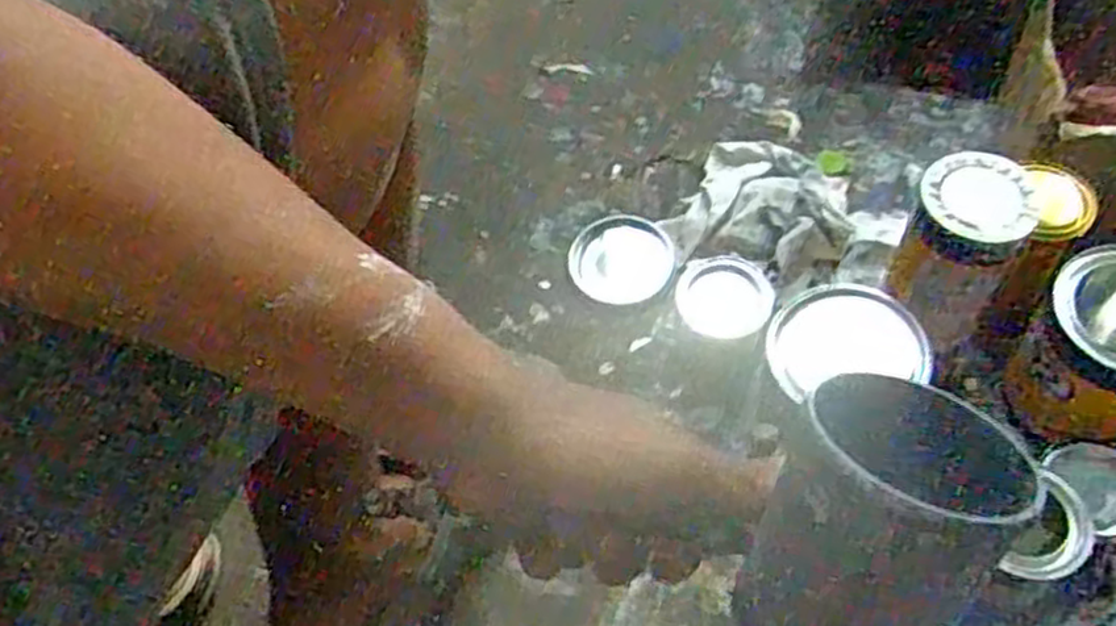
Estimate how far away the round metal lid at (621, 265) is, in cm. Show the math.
Opposite edges: (567, 260), (676, 261)
Physical size ≈ 9.6 cm
Apparent size = √((676 − 567)² + (261 − 260)²) = 109 px
Focal length ≈ 960 px
Distance = focal length × physical size ÷ apparent size = 960 × 9.6 ÷ 109 = 84.6 cm
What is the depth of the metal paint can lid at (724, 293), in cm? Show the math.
Opposite edges: (673, 298), (775, 298)
Physical size ≈ 7.9 cm
Apparent size = 775 − 673 = 102 px
Distance = focal length × physical size ÷ apparent size = 960 × 7.9 ÷ 102 = 74.4 cm
